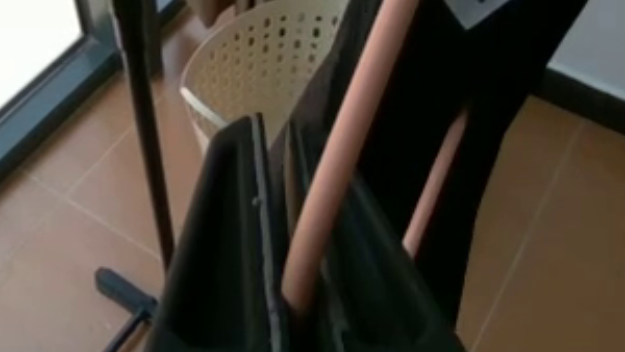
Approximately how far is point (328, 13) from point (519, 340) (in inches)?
26.98

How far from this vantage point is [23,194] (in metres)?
1.330

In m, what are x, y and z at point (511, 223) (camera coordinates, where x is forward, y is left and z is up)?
(1.385, -0.383, -0.093)

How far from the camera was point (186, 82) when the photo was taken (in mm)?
1083

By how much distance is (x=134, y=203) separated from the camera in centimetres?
133.9

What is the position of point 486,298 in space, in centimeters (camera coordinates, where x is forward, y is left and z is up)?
(128.5, -31.1, -22.4)

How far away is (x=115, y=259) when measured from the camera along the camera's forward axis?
49.76 inches

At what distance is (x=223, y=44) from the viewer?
123.2 centimetres

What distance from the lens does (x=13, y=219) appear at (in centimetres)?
129.3

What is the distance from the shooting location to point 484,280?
130.8 cm

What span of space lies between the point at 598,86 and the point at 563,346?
0.562m

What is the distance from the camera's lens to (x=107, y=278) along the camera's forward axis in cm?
121.7

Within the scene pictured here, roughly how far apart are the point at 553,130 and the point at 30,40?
3.769 ft

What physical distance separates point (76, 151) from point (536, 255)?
953 mm

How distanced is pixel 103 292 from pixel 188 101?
431 millimetres

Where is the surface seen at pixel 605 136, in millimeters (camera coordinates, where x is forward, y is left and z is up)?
(1526, -615, 85)

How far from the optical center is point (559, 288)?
1.311 m

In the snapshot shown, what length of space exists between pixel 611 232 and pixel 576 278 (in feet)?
0.445
